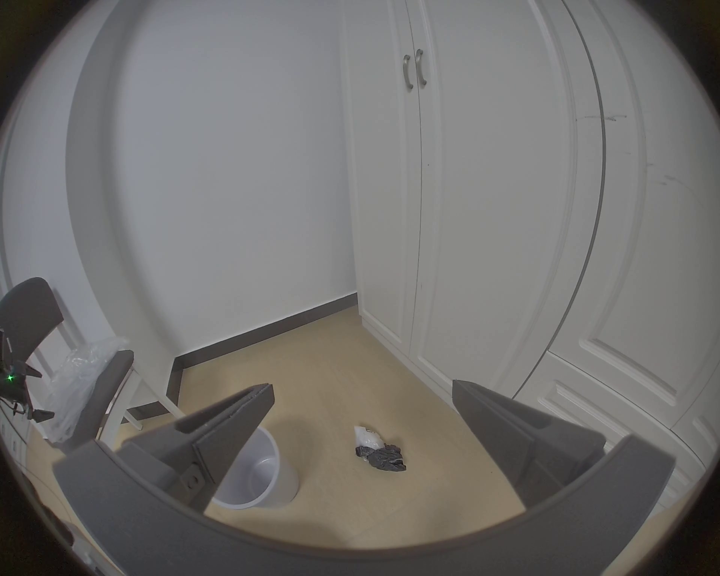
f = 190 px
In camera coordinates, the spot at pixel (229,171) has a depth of 64.2 cm.
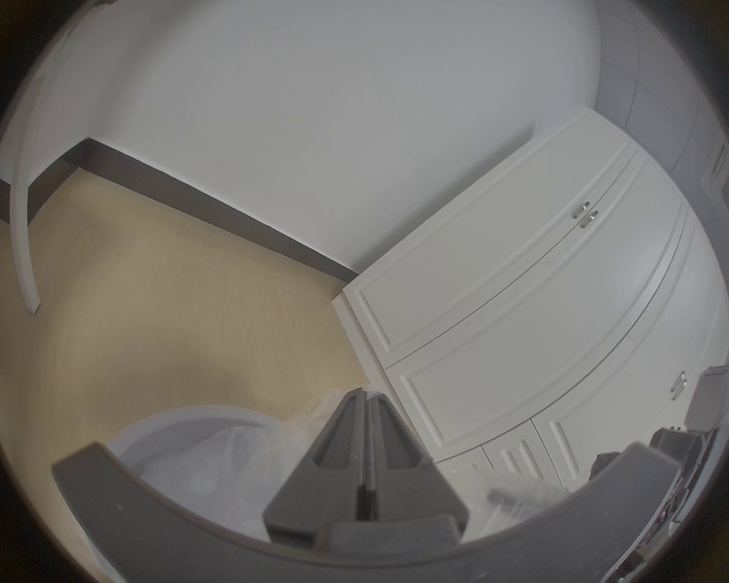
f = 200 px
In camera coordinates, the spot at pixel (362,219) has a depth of 87.1 cm.
